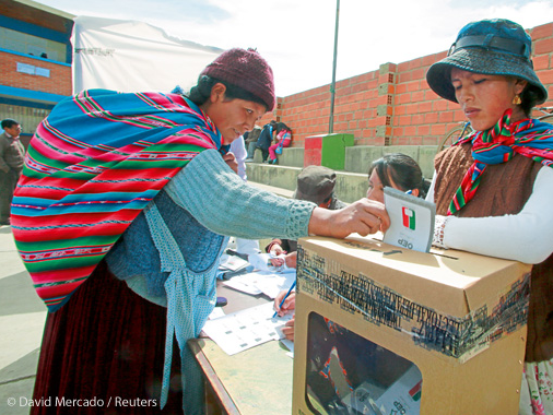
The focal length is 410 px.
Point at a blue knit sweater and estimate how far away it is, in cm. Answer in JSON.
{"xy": [204, 220], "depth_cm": 111.3}
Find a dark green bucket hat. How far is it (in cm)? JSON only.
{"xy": [487, 57], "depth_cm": 109.9}
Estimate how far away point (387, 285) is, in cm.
75.1
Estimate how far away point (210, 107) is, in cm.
143.6
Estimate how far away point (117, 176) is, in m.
1.141
